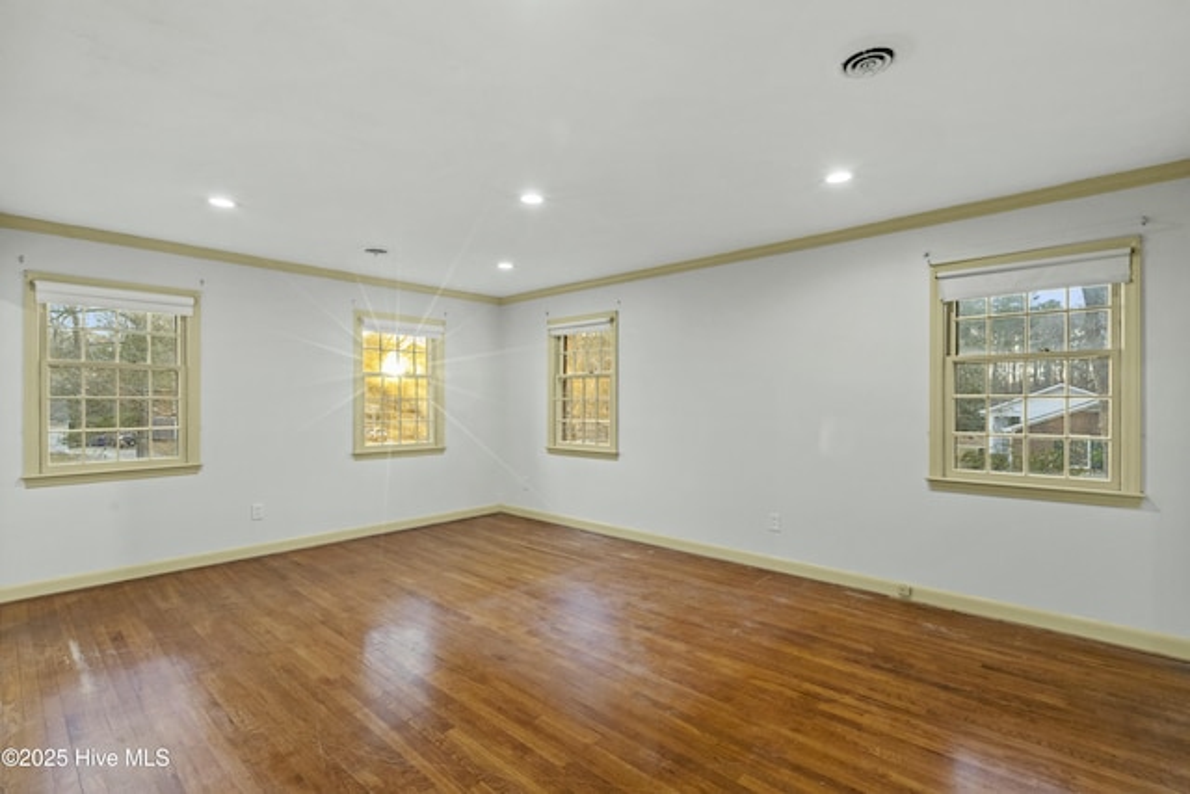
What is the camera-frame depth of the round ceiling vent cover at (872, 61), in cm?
213.2
